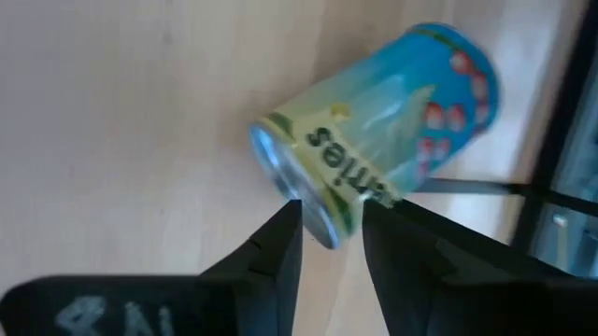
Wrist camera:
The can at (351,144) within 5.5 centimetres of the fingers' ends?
yes

